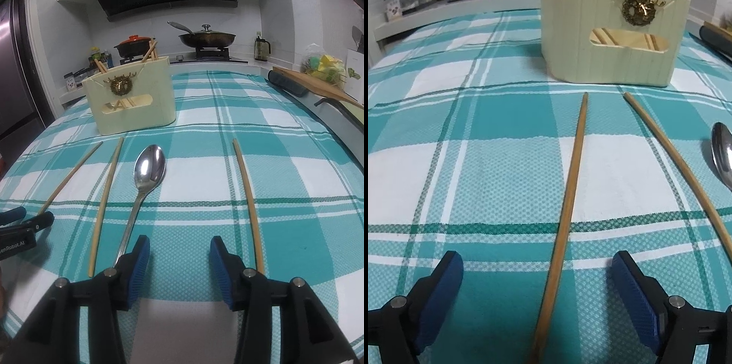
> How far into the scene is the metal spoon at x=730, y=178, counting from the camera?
0.151 m
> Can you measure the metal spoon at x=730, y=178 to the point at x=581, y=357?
0.173 m
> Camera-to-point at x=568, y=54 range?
0.214 m
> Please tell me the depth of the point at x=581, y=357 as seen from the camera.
0.085 m
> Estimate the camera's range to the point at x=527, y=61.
0.275 m
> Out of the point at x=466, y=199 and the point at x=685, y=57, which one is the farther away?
the point at x=685, y=57
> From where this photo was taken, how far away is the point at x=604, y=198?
0.143 m
